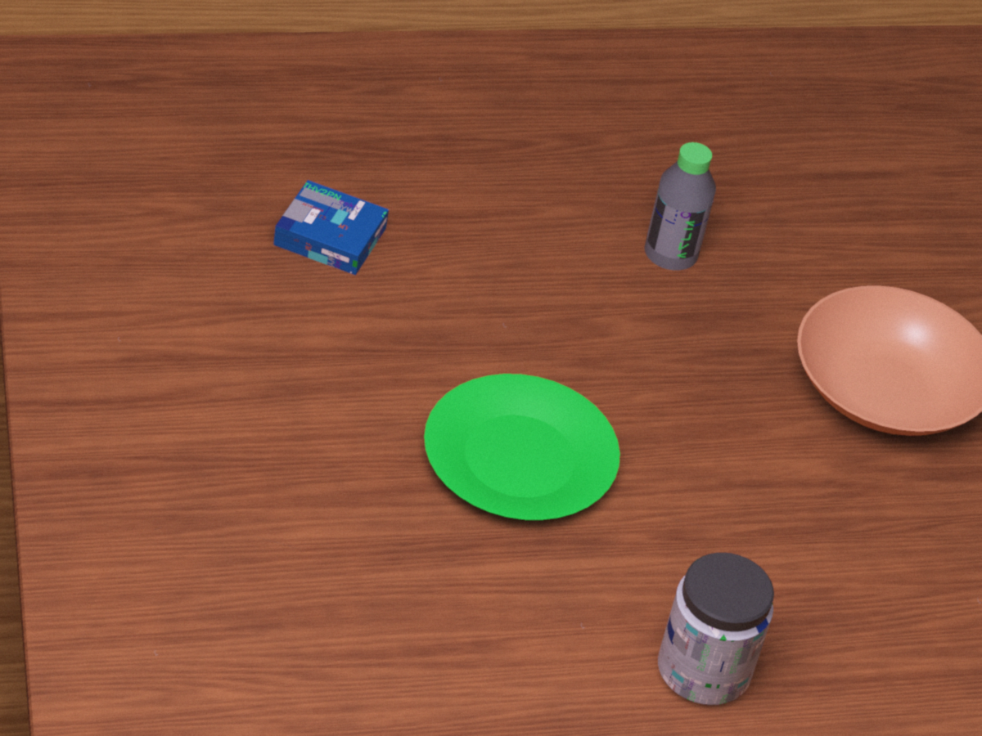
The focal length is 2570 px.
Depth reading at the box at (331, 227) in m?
About 2.38 m.

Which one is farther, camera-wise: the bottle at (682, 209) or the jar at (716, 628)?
The bottle.

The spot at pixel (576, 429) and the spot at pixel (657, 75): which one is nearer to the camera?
The spot at pixel (576, 429).

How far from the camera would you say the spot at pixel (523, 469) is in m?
About 2.23 m.

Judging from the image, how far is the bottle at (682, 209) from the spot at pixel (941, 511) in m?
About 0.37 m.

